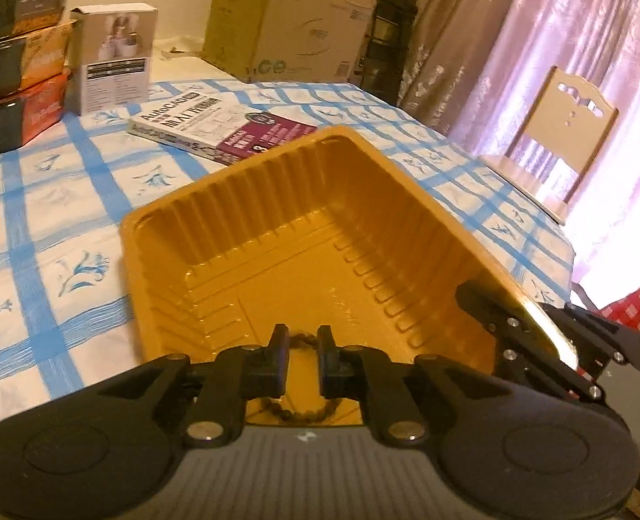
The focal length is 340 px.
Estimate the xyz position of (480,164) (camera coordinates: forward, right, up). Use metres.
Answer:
(0.820, 0.430, 0.252)

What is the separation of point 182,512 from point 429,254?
0.22 metres

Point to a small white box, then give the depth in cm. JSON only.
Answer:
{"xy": [115, 56], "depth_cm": 41.3}

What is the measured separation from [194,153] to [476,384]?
44.9cm

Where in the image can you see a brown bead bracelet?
(299, 417)

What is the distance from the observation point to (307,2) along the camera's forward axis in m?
0.68

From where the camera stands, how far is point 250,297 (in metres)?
0.27

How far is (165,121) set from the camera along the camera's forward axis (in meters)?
0.44

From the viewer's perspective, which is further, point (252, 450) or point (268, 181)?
point (268, 181)

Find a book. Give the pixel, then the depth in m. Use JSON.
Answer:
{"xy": [219, 130], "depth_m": 0.459}

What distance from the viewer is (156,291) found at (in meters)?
0.22

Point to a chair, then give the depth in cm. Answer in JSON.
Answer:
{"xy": [564, 132], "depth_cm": 113.3}

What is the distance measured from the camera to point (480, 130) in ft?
4.82

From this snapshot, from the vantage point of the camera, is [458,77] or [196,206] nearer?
[196,206]

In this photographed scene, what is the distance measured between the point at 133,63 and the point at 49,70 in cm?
15.6

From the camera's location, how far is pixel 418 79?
1642 mm

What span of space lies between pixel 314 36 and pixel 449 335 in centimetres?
86.3

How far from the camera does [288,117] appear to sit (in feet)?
2.04

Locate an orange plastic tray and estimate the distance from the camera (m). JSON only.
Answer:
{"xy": [269, 215], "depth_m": 0.301}

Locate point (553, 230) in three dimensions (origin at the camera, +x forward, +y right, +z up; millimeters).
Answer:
(658, 542, 63)

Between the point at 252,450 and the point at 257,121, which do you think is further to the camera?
the point at 257,121

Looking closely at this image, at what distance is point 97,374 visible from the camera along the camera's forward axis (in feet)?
0.63
